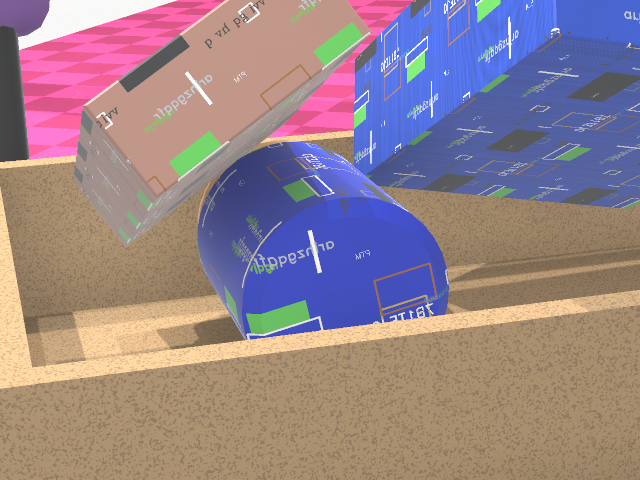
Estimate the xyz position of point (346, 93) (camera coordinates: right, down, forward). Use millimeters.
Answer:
(22, -121, 1103)

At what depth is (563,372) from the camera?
1.362 ft

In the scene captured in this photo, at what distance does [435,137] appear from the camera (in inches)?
21.26

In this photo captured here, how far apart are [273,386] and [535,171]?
0.238 metres

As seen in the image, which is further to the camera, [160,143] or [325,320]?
[325,320]

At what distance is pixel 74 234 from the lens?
2.022ft

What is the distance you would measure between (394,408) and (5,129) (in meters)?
0.394

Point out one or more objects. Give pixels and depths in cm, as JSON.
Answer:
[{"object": "box", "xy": [205, 104], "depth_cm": 41.6}]

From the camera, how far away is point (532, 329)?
0.408 metres

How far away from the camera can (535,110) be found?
0.504 meters

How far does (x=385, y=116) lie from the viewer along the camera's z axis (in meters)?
0.578

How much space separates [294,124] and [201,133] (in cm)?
58.8

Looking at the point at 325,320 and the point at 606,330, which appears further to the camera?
the point at 325,320

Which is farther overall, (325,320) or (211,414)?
(325,320)

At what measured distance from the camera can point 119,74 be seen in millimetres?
1211

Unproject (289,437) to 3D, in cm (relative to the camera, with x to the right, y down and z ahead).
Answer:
(-0.9, 5.9, 39.6)

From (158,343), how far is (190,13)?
103.1 cm

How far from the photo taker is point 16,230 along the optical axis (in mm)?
608
